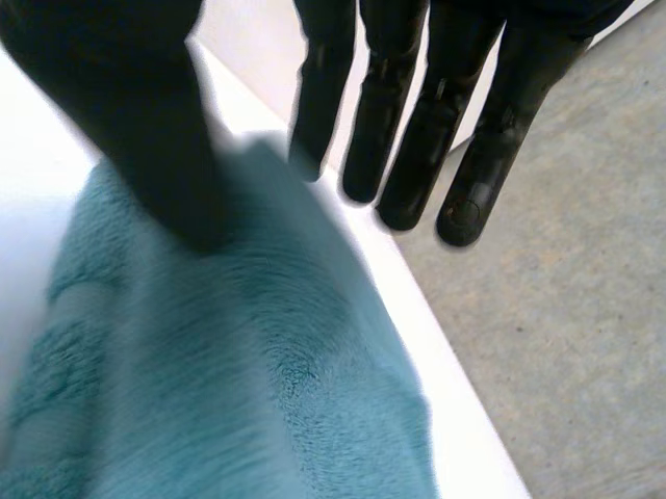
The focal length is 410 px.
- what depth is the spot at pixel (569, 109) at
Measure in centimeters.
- 69.2 centimeters, roughly.
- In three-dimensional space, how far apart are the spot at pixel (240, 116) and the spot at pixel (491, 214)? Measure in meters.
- I get 0.445 meters.
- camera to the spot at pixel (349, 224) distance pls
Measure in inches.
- Looks like 23.9 inches.
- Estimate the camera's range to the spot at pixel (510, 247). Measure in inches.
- 25.5 inches, roughly.
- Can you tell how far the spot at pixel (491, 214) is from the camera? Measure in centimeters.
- It's about 69.2 centimeters away.
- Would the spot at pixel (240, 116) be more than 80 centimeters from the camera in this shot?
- nope
